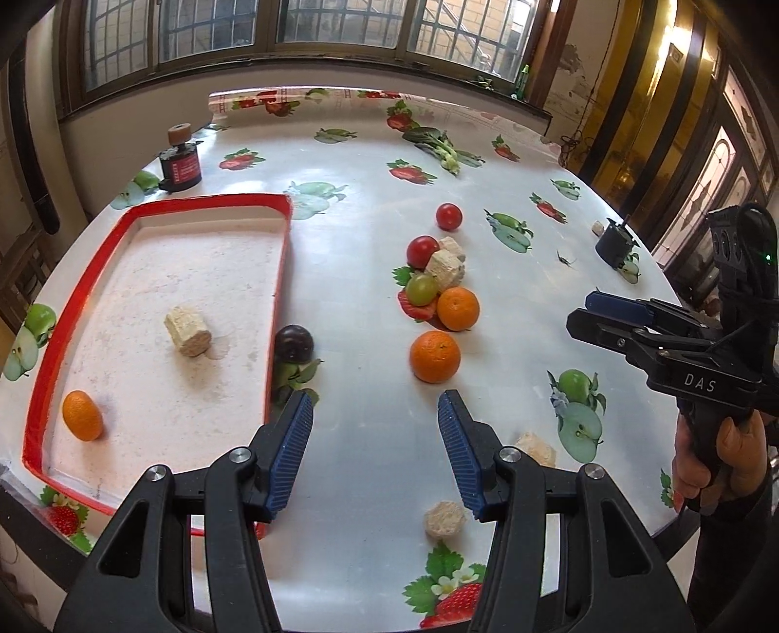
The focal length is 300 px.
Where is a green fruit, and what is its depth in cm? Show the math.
Position in the image: (421, 288)
Opposite edges: (407, 296), (437, 282)
Size in the image = sqrt((437 - 407)^2 + (296 - 282)^2) = 33 px
Physical size ≈ 2.8 cm
Depth = focal length * physical size / size in the image = 300 * 2.8 / 33 = 25.5 cm
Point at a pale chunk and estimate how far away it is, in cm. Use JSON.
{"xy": [187, 334], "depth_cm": 17.3}
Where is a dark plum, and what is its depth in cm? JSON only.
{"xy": [294, 344], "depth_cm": 19.2}
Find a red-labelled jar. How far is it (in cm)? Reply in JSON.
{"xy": [181, 165], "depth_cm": 30.0}
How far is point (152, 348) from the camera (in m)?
0.186
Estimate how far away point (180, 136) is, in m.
0.273
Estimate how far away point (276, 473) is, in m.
0.072
